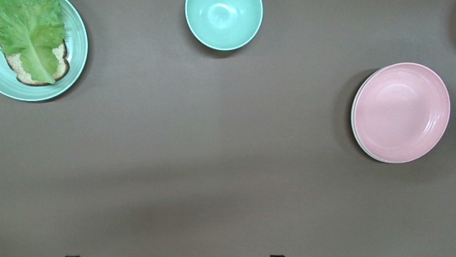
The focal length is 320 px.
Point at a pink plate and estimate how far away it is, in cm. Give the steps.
Pixel: (400, 112)
Endpoints: (400, 63), (400, 162)
Span in the image = 162 - 63 = 99 px
Actual span: about 19.7 cm
Distance from the camera = focal length * actual span / span in the image = 320 * 19.7 / 99 = 63.7 cm
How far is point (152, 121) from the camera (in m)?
0.60
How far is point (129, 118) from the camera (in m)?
0.60
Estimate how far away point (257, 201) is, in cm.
64.2
